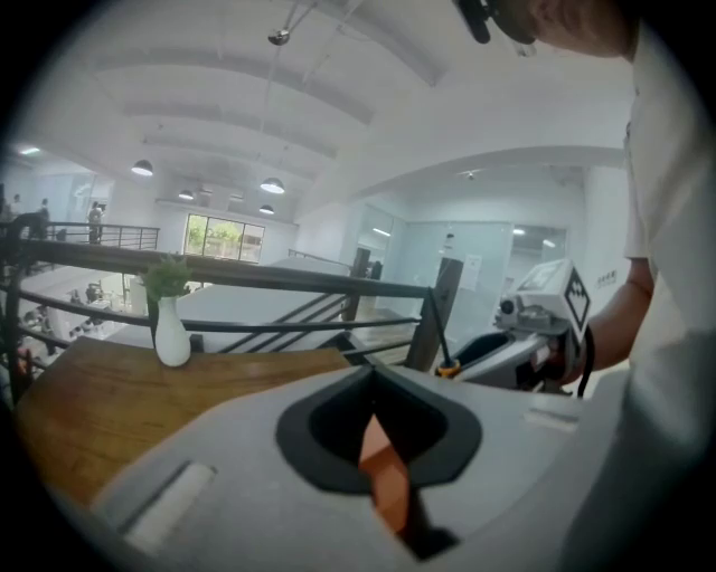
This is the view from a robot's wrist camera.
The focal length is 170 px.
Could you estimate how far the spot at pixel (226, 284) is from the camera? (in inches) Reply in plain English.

The distance from the camera to the spot at pixel (226, 284) is 18 inches.

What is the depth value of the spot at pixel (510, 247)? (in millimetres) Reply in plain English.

Looking through the camera, the spot at pixel (510, 247) is about 2523 millimetres away.

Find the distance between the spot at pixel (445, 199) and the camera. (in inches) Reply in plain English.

The distance from the camera to the spot at pixel (445, 199) is 143 inches.

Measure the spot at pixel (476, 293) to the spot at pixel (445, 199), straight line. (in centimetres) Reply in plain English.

Going straight from the spot at pixel (476, 293) to the spot at pixel (445, 199) covers 233 centimetres.

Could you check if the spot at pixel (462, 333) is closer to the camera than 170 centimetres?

no

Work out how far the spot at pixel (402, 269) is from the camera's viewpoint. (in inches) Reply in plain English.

Along the camera's viewing axis, the spot at pixel (402, 269) is 179 inches out.

